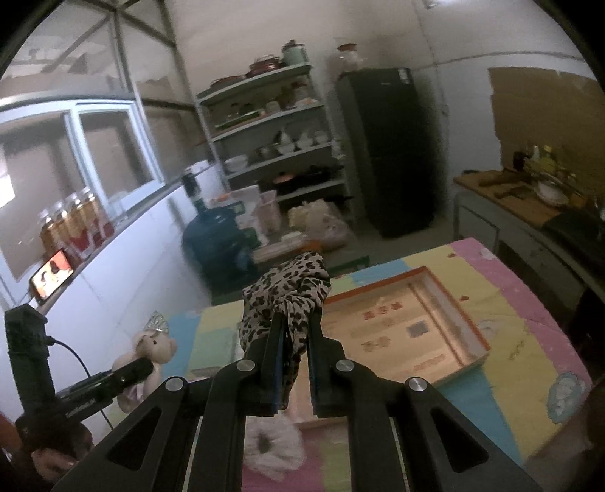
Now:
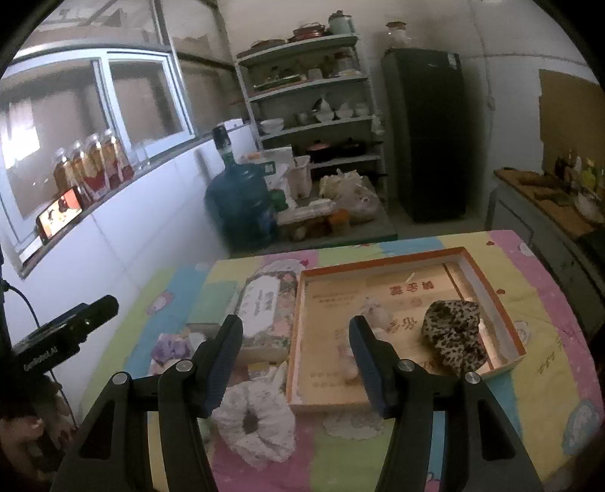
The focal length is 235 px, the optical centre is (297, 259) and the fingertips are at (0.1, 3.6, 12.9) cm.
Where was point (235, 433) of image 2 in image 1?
[252, 455]
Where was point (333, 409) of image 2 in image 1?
[330, 421]
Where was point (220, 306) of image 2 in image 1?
[218, 353]
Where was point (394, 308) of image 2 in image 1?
[369, 330]
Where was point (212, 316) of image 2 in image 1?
[213, 362]
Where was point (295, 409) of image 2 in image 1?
[299, 426]
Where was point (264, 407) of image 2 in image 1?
[273, 428]
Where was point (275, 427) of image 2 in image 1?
[285, 443]
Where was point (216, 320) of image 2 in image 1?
[217, 364]
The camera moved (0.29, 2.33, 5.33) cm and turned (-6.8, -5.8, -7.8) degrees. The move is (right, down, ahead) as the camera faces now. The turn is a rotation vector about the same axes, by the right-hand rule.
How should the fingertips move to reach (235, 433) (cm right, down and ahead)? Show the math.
Same point in image 1: (252, 455)
Lens distortion: too large to triangulate
Depth by eye ≈ 19.3 cm
Right of the camera ≈ -6.6 cm
Down from the camera ≈ 18.7 cm
From the fingertips = (right, down, depth) - fingertips = (-6.6, 18.7, 19.3) - (0.1, 3.6, 12.9) = (-6.7, 15.1, 6.4) cm
Between the fingers? no
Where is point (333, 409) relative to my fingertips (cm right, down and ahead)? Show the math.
Same point in image 1: (330, 421)
Lens distortion: too large to triangulate
Depth by eye ≈ 21.4 cm
Right of the camera ≈ 3.9 cm
Down from the camera ≈ 16.2 cm
From the fingertips = (right, down, depth) - fingertips = (3.9, 16.2, 21.4) - (0.1, 3.6, 12.9) = (3.8, 12.6, 8.5) cm
Between the fingers? no
